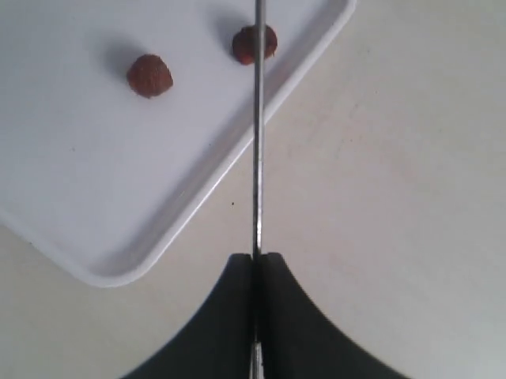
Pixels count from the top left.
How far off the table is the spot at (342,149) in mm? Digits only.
0
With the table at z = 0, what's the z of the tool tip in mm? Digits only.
126
